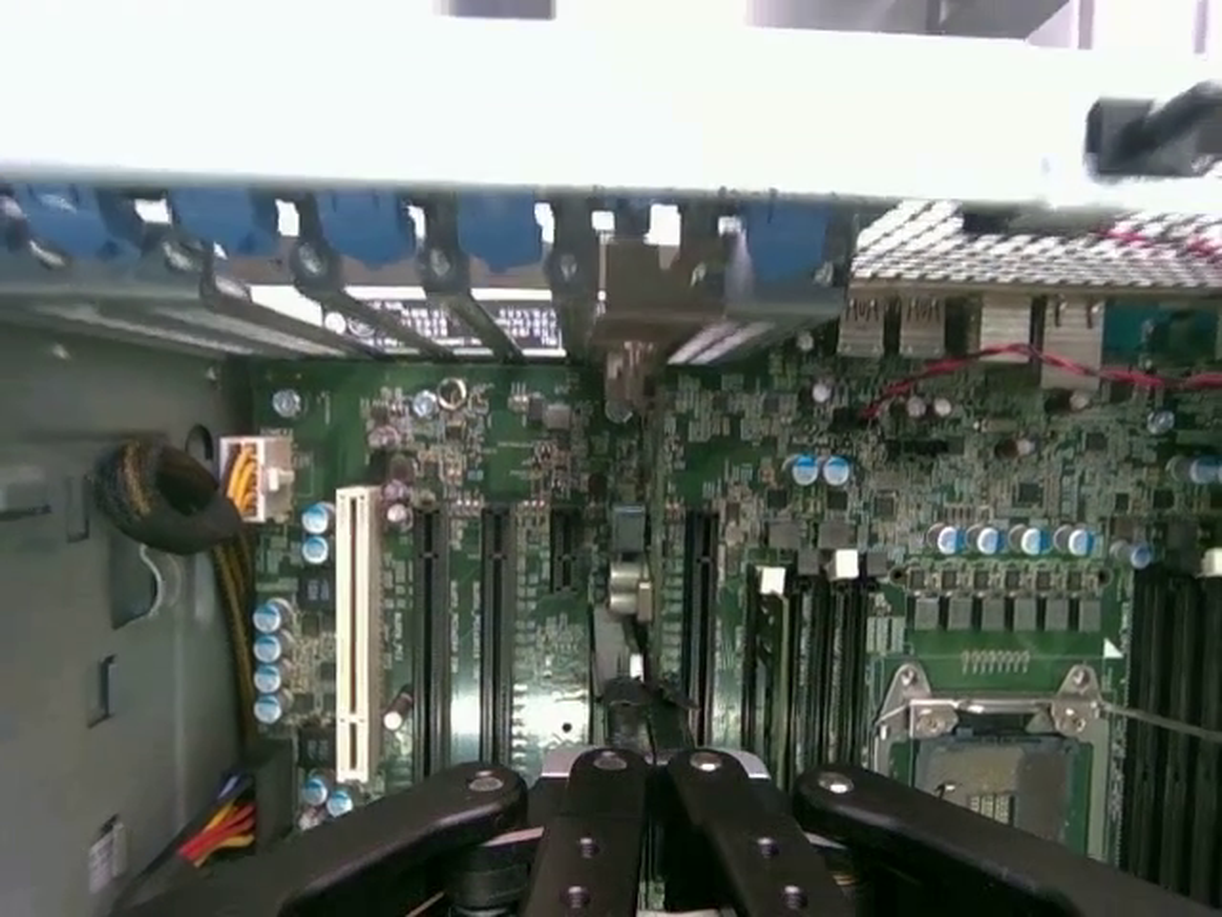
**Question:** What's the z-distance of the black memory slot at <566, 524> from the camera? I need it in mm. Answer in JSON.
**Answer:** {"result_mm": 225}

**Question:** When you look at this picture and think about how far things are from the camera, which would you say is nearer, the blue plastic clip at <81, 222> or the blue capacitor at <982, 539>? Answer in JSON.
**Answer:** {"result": "blue plastic clip"}

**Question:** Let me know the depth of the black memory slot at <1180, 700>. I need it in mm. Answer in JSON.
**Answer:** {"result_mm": 237}

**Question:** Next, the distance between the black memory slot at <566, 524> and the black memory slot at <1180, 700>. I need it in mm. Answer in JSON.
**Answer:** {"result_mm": 203}

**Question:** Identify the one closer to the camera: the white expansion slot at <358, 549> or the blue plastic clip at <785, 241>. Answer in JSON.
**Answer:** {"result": "blue plastic clip"}

